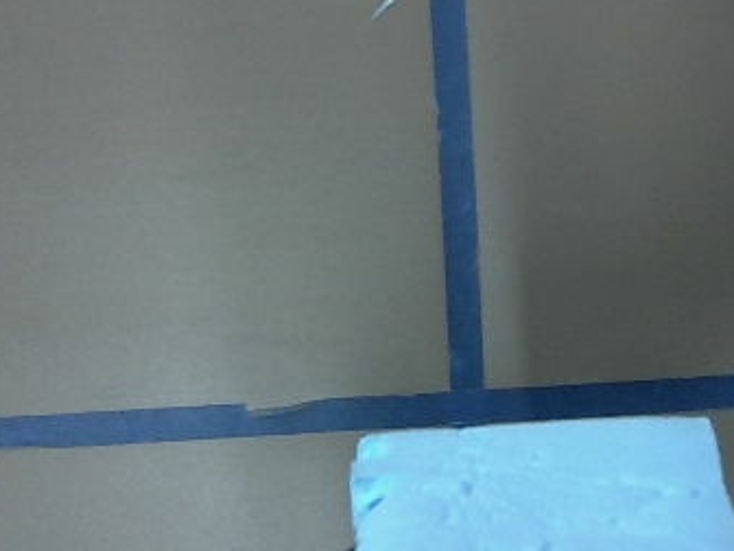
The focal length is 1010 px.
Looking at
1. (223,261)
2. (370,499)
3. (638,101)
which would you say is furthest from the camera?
(223,261)

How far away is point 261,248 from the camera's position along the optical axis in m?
0.30

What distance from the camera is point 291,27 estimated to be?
0.29 m

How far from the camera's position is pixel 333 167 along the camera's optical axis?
0.29 m

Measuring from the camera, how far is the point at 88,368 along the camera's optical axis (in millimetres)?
308

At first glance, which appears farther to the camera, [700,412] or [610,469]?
[700,412]

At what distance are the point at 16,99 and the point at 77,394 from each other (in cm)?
8.8

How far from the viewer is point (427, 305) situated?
293 millimetres

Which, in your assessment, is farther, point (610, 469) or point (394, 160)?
point (394, 160)

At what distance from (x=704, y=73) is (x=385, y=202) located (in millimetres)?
98

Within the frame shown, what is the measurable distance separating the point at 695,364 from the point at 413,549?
170 mm

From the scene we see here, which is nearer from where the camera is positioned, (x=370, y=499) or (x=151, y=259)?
(x=370, y=499)

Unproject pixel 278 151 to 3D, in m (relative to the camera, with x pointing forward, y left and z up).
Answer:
(0.293, 0.025, 0.036)

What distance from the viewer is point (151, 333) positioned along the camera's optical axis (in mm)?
304

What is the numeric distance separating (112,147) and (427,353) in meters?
0.11

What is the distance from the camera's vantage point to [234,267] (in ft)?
0.98

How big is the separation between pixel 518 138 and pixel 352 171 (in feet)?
0.16

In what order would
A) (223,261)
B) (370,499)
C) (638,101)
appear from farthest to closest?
(223,261) > (638,101) > (370,499)

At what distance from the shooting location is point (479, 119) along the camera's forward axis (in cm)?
28.5

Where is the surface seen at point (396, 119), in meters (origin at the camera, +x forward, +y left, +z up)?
(0.288, -0.008, 0.045)

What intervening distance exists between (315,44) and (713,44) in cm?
11.2

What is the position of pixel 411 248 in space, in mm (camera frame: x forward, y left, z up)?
(291, -13, 8)

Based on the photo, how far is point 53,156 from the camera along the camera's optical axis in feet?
0.99
